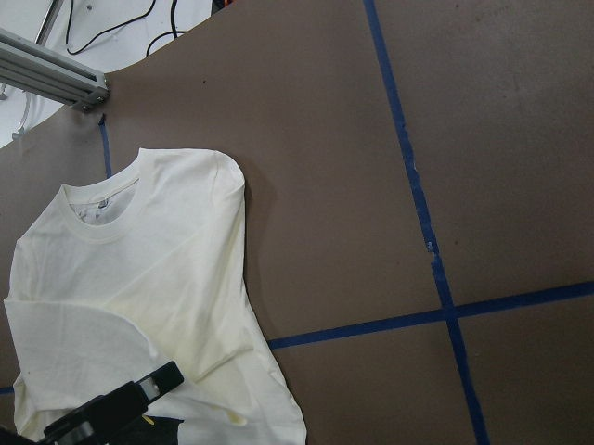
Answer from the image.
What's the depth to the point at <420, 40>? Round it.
0.40 m.

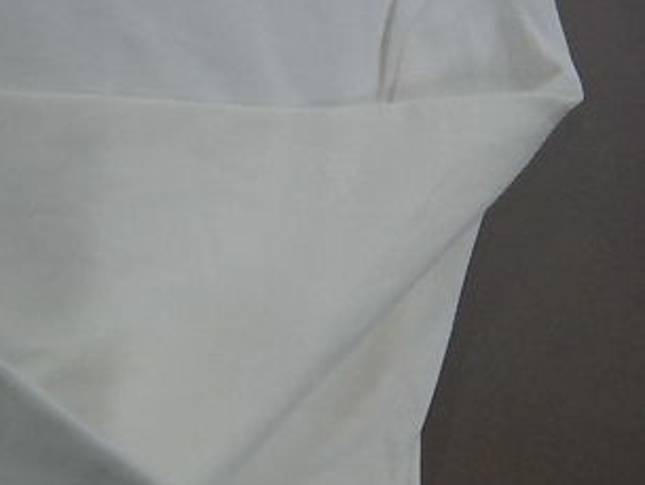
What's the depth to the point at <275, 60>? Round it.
0.29 m.

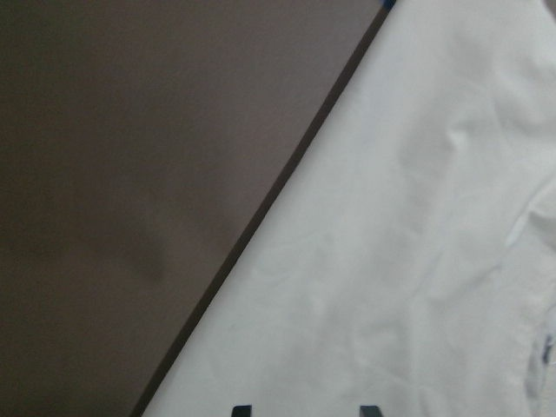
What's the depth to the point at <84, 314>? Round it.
0.22 m.

